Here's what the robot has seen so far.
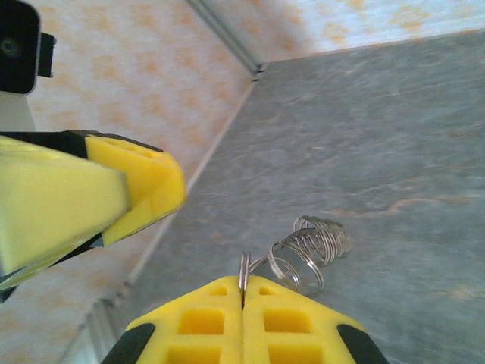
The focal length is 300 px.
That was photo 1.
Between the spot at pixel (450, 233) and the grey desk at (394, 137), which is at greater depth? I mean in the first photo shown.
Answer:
the grey desk at (394, 137)
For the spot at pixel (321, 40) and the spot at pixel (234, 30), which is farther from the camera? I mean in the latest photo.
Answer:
the spot at pixel (234, 30)
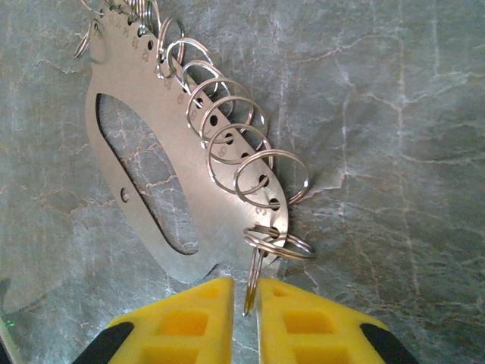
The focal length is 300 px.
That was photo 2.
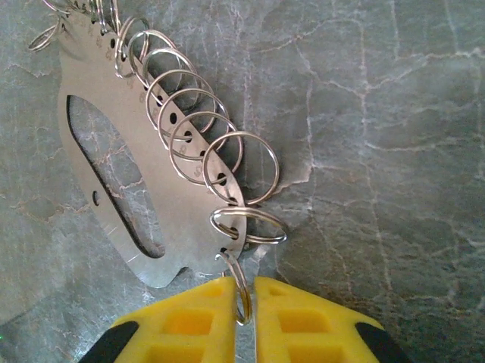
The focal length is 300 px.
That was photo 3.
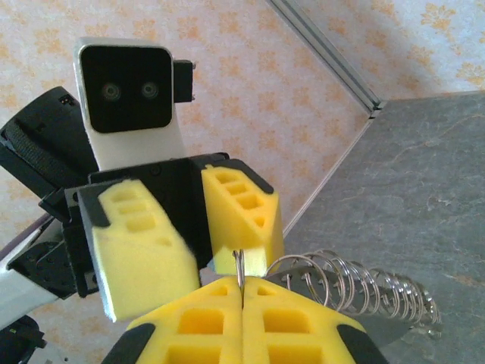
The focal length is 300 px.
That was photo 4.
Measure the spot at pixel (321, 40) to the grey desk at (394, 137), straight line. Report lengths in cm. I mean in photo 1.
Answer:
30.2 centimetres
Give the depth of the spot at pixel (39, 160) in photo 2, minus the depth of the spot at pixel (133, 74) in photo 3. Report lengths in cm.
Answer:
10.5 centimetres
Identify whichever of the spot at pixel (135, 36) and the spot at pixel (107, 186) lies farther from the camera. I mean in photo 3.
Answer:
the spot at pixel (107, 186)
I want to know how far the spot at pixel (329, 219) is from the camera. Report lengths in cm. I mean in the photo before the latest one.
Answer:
8.0 centimetres
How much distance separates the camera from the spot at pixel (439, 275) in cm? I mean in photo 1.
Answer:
29.8 centimetres
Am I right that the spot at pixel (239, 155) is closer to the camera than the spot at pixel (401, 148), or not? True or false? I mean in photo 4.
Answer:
false
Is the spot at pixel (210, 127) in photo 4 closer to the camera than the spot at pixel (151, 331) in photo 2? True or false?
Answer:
false
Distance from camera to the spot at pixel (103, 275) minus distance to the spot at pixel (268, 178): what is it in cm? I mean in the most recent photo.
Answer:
-67.8 centimetres
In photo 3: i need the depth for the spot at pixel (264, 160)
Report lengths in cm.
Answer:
9.0 centimetres
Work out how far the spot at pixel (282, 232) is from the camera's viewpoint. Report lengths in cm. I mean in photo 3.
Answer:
8.8 centimetres
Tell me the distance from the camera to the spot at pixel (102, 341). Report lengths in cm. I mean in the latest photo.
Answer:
70.7 centimetres
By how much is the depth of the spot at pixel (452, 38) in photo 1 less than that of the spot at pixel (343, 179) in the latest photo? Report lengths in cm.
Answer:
24.8 centimetres
